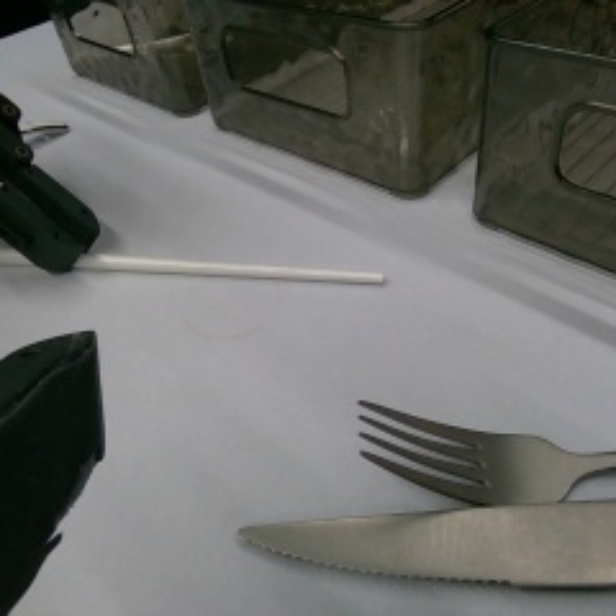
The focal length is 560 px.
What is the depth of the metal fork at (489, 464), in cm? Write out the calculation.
Real size ~ 2.1 cm
Endpoints: (482, 505), (496, 434)
Apparent size = sqrt((496 - 482)**2 + (505 - 434)**2) = 72 px
Depth = focal length * real size / apparent size = 560 * 2.1 / 72 = 16.3 cm
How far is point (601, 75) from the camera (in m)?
0.17
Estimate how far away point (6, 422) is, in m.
0.06
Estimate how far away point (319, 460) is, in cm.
16.9
